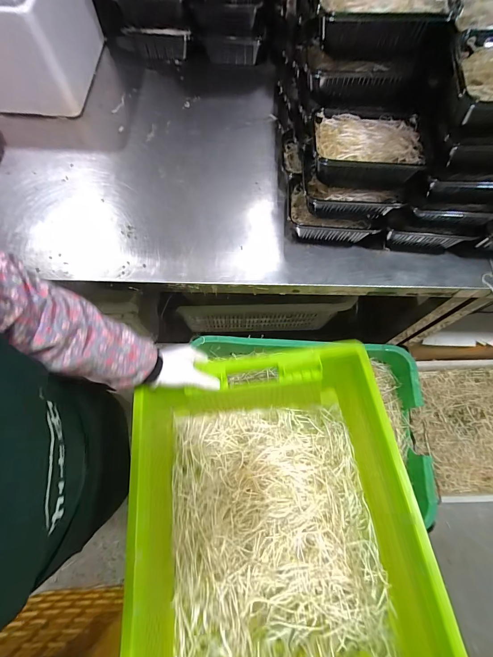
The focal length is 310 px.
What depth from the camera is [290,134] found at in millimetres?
680

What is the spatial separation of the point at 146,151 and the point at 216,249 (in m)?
0.321

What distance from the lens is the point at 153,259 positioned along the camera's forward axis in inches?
24.95

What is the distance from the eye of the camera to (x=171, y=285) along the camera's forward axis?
0.619 metres

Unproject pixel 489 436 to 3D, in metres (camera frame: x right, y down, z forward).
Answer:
(0.782, 0.348, 1.011)

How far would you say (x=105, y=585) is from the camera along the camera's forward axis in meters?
1.076

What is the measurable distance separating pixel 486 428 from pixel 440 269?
2.260 ft

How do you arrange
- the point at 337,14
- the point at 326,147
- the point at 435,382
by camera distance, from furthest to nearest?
the point at 435,382 → the point at 326,147 → the point at 337,14

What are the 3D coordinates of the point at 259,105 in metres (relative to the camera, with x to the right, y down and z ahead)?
(0.034, -0.577, 0.811)

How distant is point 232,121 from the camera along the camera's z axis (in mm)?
770

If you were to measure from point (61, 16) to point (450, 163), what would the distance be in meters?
0.885

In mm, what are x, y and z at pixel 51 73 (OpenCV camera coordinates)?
(-397, -518, 637)

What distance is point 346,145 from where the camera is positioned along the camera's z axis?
0.484 meters

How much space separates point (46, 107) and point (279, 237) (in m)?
0.603

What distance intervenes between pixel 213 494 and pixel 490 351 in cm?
105.1

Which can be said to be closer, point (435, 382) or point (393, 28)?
point (393, 28)

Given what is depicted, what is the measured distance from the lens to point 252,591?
526 mm

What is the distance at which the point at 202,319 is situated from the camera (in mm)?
1061

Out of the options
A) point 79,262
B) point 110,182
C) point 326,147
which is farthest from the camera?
point 110,182

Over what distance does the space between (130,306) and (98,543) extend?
2.937ft

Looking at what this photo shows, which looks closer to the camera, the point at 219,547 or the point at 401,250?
the point at 219,547

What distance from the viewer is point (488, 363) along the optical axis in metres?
1.136

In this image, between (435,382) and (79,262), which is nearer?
(79,262)
